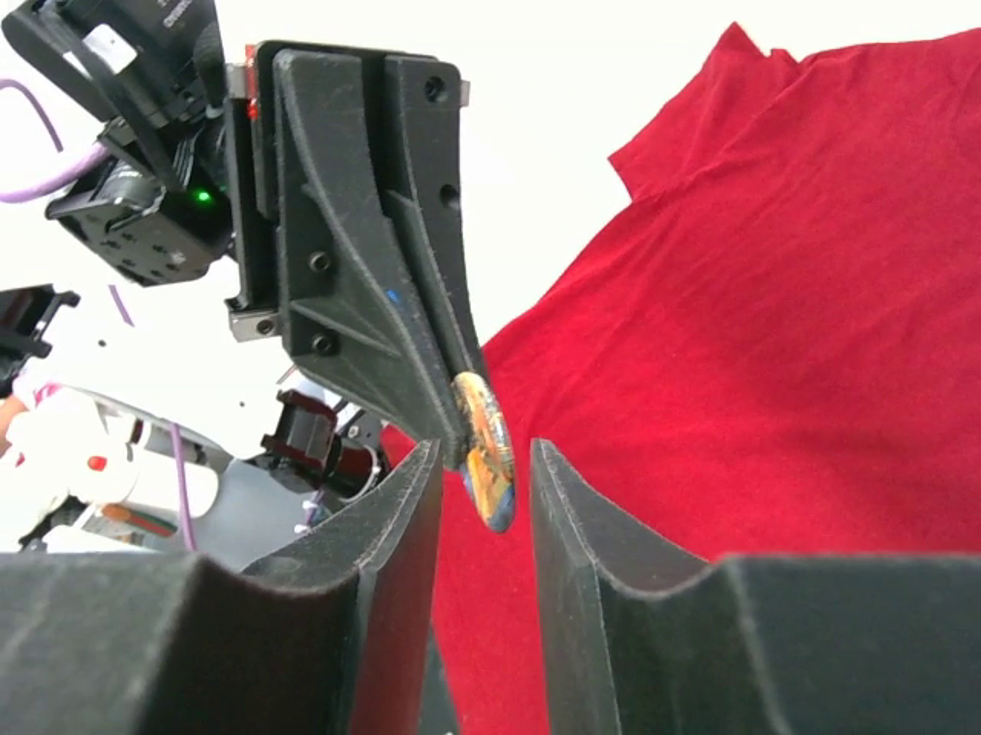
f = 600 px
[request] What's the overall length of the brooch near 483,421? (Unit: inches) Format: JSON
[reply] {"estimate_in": 1.7}
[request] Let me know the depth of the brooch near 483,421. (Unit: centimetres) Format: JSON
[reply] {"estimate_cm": 16.3}
